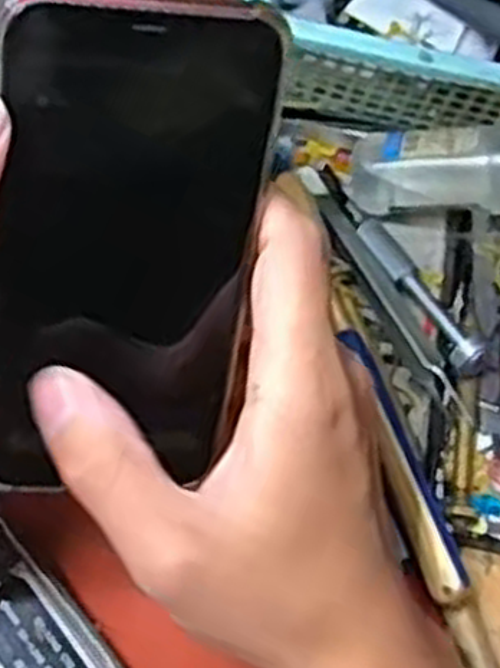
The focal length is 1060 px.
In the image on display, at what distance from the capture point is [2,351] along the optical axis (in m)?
0.304

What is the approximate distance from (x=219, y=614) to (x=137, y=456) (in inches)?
1.93

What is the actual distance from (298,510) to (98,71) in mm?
130

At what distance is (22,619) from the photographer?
14.54 inches

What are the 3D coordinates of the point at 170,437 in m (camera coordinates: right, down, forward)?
(-0.026, 0.033, 0.341)

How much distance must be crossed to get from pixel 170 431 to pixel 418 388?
13.7 centimetres

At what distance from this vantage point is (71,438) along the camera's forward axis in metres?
0.285

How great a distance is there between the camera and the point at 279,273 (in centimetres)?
30.2

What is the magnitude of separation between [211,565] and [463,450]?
168mm

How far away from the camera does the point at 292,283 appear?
300 mm

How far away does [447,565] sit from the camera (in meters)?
0.385

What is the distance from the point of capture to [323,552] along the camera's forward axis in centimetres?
30.1

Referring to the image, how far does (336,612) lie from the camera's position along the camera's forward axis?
30.1 cm

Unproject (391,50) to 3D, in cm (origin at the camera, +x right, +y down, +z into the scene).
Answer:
(5.6, -11.3, 43.8)

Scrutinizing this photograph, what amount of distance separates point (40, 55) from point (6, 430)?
0.112 m

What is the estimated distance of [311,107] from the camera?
48.9 centimetres

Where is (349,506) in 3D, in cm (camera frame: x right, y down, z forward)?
(2.8, 4.9, 30.7)
